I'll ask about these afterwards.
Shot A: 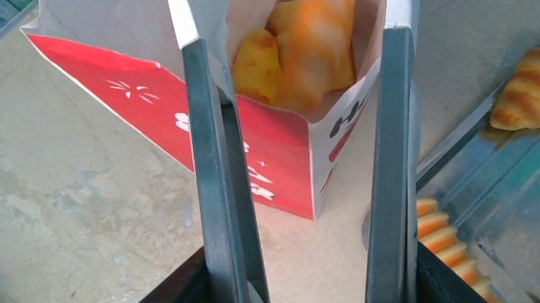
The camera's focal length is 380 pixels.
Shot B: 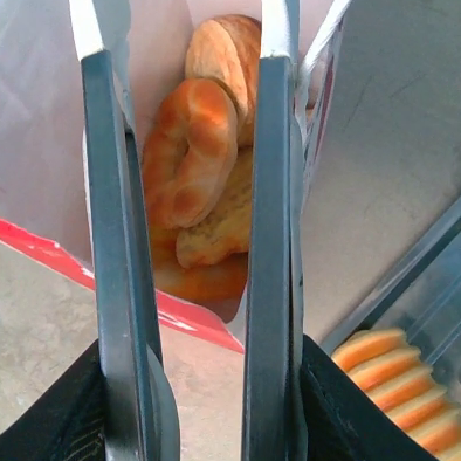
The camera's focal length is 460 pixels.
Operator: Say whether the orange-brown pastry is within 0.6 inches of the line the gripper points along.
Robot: No.
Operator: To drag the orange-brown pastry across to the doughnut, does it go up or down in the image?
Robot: down
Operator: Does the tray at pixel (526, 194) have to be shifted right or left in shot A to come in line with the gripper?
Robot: left
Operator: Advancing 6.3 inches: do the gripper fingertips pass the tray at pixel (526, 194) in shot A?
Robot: No.
